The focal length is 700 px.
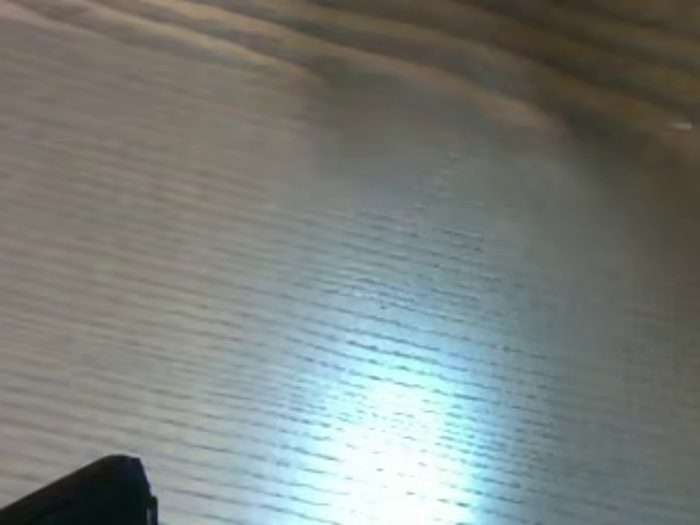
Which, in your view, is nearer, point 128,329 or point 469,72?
point 469,72

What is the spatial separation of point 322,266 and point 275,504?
8.3 cm

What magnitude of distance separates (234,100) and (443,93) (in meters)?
0.064

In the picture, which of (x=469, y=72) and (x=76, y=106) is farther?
(x=76, y=106)

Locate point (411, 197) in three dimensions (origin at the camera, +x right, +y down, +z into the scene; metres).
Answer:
(0.020, -0.020, 0.221)

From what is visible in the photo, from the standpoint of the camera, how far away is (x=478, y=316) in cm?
22.4

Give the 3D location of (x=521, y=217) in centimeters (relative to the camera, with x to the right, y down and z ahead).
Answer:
(5.4, -1.4, 21.7)

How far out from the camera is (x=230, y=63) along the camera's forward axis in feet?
0.730

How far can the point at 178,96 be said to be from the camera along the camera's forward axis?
8.93 inches

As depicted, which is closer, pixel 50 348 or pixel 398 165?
pixel 398 165

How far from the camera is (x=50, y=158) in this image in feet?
0.776

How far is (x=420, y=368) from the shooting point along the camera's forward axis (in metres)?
0.230

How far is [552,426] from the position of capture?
8.92 inches

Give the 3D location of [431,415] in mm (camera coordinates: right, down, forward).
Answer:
(27, 51, 232)

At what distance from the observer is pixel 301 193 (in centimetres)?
22.6

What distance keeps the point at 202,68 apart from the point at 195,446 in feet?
0.400

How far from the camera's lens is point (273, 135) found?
0.224m

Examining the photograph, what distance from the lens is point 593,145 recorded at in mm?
209

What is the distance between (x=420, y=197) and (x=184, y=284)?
80 millimetres

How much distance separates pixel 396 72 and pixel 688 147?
94 millimetres

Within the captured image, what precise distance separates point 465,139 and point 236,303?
0.090m
